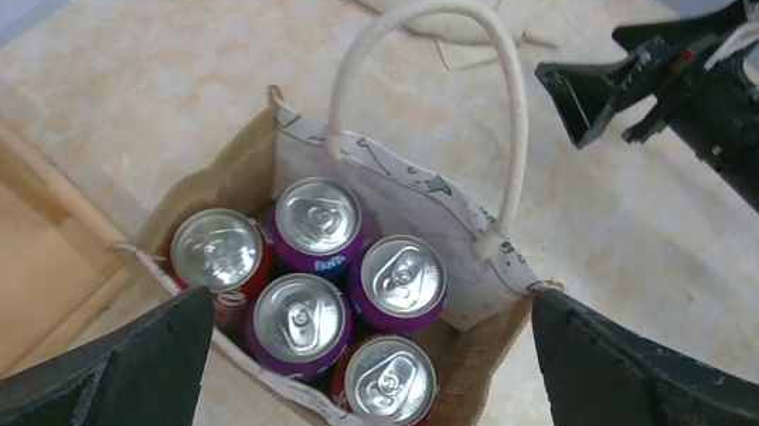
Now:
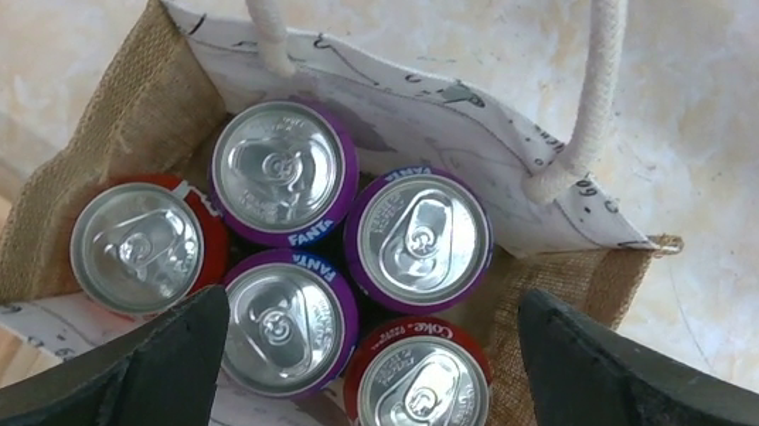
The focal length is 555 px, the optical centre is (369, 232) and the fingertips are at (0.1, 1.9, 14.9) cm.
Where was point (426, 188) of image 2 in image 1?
[410, 246]
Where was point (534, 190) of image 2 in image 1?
[477, 248]
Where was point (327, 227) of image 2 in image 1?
[341, 261]
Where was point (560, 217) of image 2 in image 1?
[492, 272]
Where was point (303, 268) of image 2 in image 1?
[322, 281]
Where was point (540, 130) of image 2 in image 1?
[482, 209]
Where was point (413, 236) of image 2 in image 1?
[398, 272]
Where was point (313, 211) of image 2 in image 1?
[334, 247]
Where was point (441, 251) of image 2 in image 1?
[414, 285]
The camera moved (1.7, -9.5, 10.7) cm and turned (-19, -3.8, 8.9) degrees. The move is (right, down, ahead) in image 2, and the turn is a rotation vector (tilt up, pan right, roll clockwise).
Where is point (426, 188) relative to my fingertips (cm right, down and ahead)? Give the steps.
Same point in image 1: (410, 246)
Lens distortion: small
With the camera's turn undone = (410, 246) rotated by (19, 3.8, -8.9) degrees = (437, 46)
Shift in y = 46 − 188 = -142 px
Pixels from centre = 46 − 232 = -186 px
Depth = (focal length × move down − pixels from centre × move ahead) / shift = (555 × (-9.5) − (-186) × 10.7) / (-142) = (-5272.5 − (-1990.2)) / (-142) = -3282.3 / (-142) = 23.1 cm
Right of the camera = (x − centre x) × depth / focal length = (426 − 369) × 23.1 / 555 = 2.4 cm
Down from the camera = (y − centre y) × depth / focal length = (188 − 232) × 23.1 / 555 = -1.8 cm
Offset = (right, down, depth) − fingertips = (2.4, -1.8, 23.1) − (0.1, 1.9, 14.9) = (2.3, -3.7, 8.2) cm
Between the fingers? no
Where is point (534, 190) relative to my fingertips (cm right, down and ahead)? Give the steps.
Same point in image 1: (477, 248)
Lens distortion: small
With the camera's turn undone = (477, 248) rotated by (19, 3.8, -8.9) degrees = (509, 36)
Shift in y = 36 − 190 = -154 px
Pixels from centre = 36 − 232 = -196 px
Depth = (focal length × move down − pixels from centre × move ahead) / shift = (555 × (-9.5) − (-196) × 10.7) / (-154) = (-5272.5 − (-2097.2)) / (-154) = -3175.3 / (-154) = 20.6 cm
Right of the camera = (x − centre x) × depth / focal length = (534 − 369) × 20.6 / 555 = 6.1 cm
Down from the camera = (y − centre y) × depth / focal length = (190 − 232) × 20.6 / 555 = -1.6 cm
Offset = (right, down, depth) − fingertips = (6.1, -1.6, 20.6) − (0.1, 1.9, 14.9) = (6.0, -3.5, 5.7) cm
Between the fingers? no
